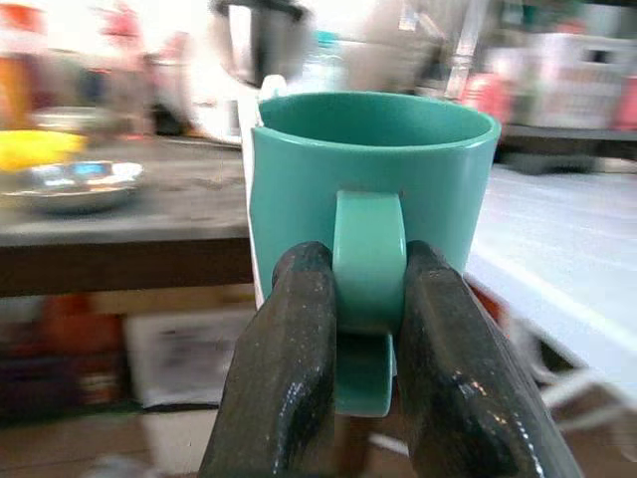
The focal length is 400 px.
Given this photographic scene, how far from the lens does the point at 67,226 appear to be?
450 millimetres

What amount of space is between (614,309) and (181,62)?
1.016 m

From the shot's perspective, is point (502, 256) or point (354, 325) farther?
point (502, 256)

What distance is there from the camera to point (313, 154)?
0.307ft

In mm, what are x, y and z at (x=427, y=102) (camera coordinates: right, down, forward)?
(42, -50, 156)

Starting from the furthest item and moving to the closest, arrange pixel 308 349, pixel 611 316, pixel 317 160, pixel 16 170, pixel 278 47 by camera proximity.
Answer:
pixel 278 47
pixel 16 170
pixel 611 316
pixel 317 160
pixel 308 349

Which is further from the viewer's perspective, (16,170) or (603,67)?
(603,67)

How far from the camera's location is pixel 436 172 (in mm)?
97

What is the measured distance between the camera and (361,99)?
163mm

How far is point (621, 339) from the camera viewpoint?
315mm

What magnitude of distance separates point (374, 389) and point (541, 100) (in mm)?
981

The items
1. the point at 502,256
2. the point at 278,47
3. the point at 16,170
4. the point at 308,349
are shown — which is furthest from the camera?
the point at 278,47

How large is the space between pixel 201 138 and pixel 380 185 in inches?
38.02

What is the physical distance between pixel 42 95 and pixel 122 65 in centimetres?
19.3

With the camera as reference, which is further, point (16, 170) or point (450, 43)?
point (450, 43)

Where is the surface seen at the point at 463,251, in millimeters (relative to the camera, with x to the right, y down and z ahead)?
(44, 6, 124)

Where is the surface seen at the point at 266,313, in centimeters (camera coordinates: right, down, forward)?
(-0.9, 1.4, 6.7)

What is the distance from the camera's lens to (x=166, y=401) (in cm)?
84.0

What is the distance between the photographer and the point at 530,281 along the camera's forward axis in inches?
15.84

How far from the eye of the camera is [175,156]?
80.8 cm

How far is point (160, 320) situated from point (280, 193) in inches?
39.50

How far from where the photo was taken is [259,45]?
0.825m

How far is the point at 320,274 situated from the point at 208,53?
0.946m
